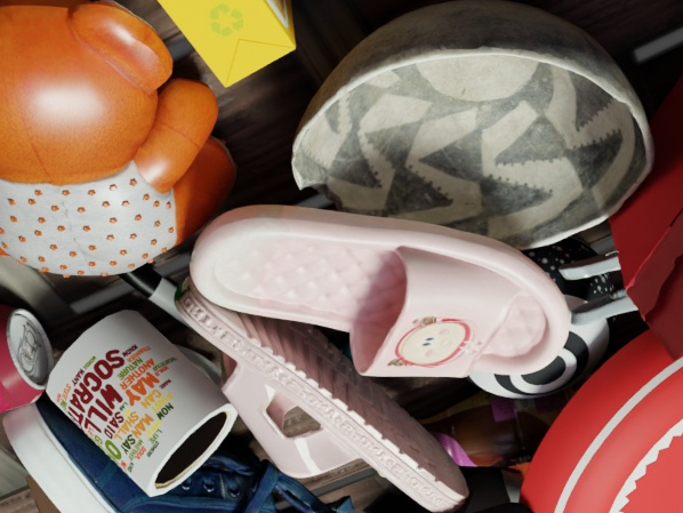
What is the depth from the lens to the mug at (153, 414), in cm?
65.7
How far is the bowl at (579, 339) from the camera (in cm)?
68.0
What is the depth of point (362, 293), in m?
0.554
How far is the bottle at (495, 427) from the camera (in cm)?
74.7
